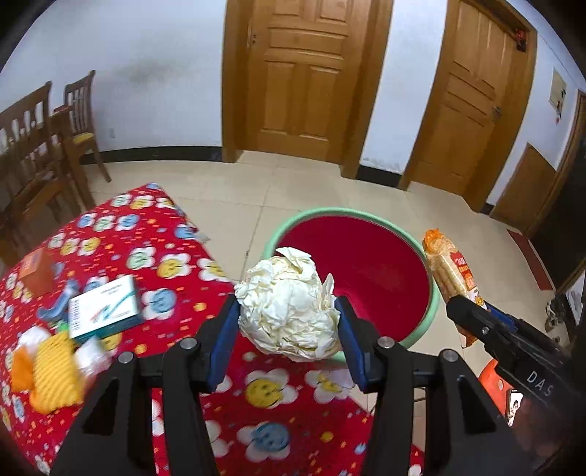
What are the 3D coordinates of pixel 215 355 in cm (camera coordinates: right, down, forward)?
(-2.7, 4.0, 7.0)

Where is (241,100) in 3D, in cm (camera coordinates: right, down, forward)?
(-34.6, -100.4, 134.5)

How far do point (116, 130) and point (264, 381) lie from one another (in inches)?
85.66

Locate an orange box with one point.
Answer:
(37, 275)

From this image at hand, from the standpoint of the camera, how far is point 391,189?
153.0 cm

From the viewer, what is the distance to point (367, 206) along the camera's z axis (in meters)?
1.34

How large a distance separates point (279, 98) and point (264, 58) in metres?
0.33

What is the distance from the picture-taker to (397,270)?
354mm

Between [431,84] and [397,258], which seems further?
[431,84]

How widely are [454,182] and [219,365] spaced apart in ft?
7.40

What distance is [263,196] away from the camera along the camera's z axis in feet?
4.25

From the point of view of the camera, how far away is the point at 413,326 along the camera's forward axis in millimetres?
257

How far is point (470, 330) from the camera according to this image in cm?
10.5

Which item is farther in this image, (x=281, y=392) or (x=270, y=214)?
(x=270, y=214)

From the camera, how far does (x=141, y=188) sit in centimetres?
32.8

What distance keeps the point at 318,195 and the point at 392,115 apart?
73.8 cm

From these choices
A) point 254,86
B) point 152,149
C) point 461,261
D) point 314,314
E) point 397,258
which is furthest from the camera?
point 152,149

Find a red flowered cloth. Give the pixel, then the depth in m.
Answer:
(165,256), 0.232 m

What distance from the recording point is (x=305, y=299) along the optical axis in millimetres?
105
